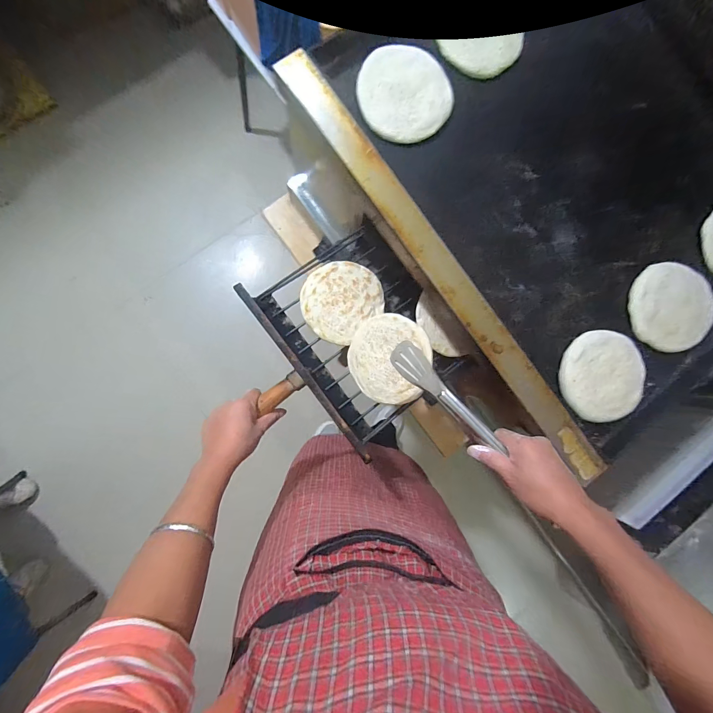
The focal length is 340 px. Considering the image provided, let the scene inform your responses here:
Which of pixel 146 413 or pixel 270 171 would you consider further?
pixel 146 413

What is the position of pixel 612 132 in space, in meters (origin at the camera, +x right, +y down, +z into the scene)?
(0.380, -0.332, 0.502)

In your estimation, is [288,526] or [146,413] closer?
[288,526]

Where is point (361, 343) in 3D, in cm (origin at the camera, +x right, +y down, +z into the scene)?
(0.7, -1.9, 49.9)

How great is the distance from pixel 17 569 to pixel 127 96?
153.2 centimetres

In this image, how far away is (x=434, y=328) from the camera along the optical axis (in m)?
0.526

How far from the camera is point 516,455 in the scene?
0.386 metres

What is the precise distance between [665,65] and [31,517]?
1888mm

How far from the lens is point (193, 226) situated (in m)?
1.359

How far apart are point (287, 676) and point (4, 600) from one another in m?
1.056

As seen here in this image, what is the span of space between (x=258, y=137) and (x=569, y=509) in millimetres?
1430

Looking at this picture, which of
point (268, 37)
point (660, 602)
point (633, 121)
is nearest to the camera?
point (660, 602)

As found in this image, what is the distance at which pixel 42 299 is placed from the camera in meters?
1.317

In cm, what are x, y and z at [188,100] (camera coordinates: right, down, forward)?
(-56.9, -86.4, 114.5)

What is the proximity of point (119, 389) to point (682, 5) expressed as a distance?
1826 millimetres

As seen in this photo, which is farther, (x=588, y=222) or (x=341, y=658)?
(x=588, y=222)

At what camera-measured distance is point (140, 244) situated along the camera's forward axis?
1366 mm

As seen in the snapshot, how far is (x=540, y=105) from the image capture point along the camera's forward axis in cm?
49.5

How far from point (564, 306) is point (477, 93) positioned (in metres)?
0.323

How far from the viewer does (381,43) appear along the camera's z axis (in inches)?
17.66

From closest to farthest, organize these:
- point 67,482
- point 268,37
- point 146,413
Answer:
point 268,37 → point 67,482 → point 146,413

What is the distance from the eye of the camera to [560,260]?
0.481 metres

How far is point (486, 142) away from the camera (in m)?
0.479
